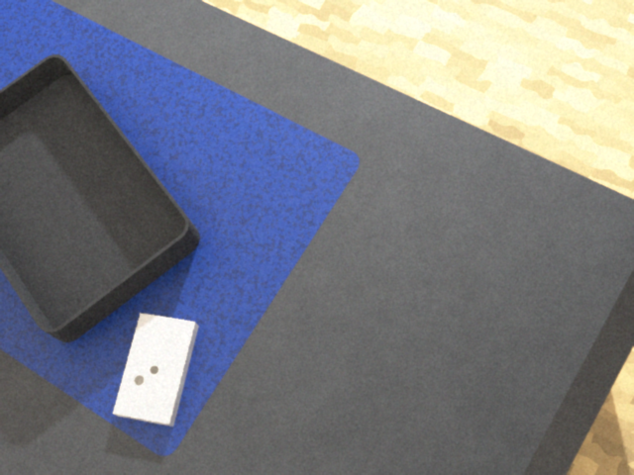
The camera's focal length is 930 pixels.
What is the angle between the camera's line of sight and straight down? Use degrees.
Around 23 deg

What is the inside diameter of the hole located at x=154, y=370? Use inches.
Around 0.4 inches

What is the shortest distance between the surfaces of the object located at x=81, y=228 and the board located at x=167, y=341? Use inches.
Around 1.1 inches

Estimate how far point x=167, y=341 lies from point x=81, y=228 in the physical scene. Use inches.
Around 7.5 inches

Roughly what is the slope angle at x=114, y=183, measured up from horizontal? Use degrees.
Around 0 deg

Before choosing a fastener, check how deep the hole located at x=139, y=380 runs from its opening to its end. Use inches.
Around 0.5 inches

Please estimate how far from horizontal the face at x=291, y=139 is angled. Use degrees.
Around 0 deg

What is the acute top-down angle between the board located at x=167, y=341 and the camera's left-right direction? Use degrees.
Around 78 deg

